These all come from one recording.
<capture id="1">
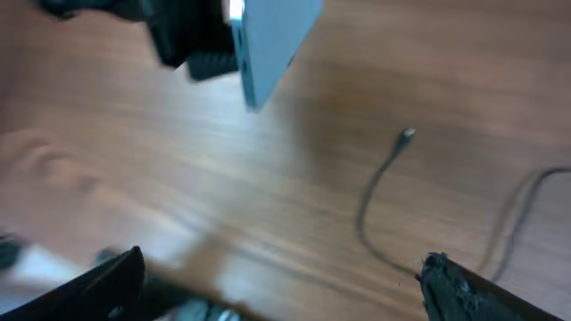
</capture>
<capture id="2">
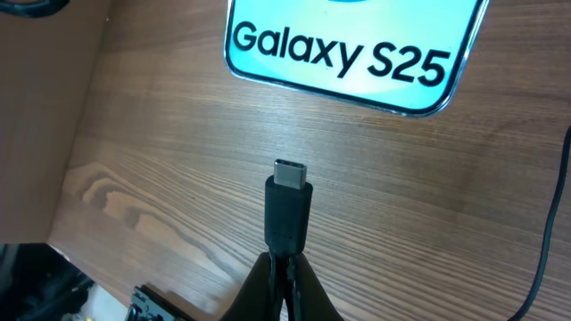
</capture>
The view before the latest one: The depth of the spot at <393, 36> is 412 millimeters.
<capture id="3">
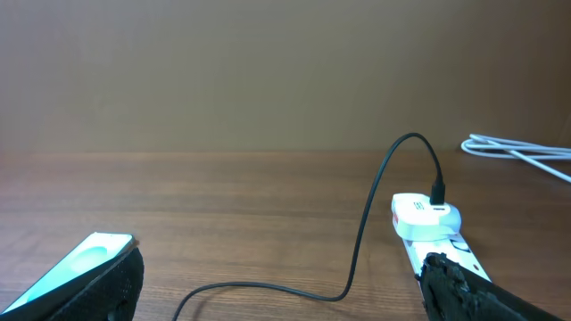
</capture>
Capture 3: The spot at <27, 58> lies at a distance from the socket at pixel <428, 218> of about 804 millimeters.
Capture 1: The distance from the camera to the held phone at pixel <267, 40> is 162 millimeters.
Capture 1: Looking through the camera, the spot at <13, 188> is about 629 millimeters away.
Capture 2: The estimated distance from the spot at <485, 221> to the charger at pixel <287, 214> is 303 millimeters.
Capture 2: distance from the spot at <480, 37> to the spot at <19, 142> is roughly 893 millimeters
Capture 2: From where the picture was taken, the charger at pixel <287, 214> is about 83 millimeters away.
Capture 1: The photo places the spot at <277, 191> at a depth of 449 millimeters.
